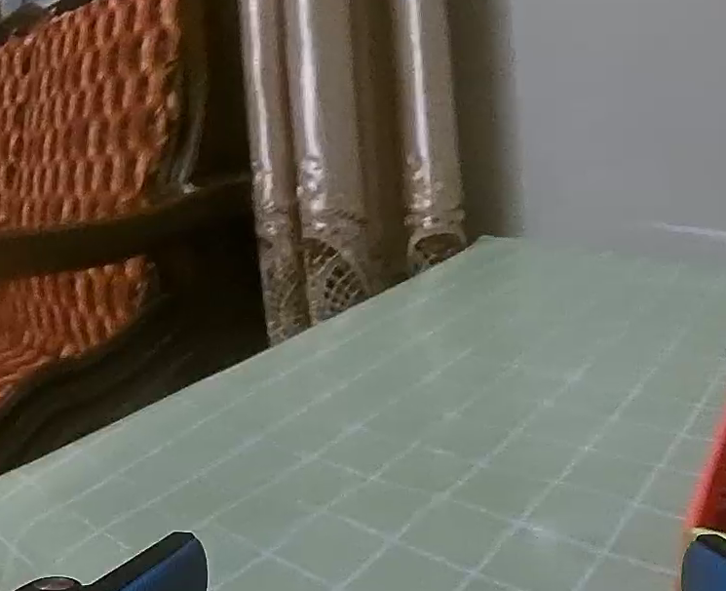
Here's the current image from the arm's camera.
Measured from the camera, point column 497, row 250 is 67.0 centimetres away.
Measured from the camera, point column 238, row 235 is 80.7 centimetres away.
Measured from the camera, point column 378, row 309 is 53.3 centimetres away.
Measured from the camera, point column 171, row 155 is 82.1 centimetres away.
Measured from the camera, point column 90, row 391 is 74.1 centimetres away.
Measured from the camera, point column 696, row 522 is 17.8 centimetres away.
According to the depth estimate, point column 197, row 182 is 81.0 centimetres from the camera.
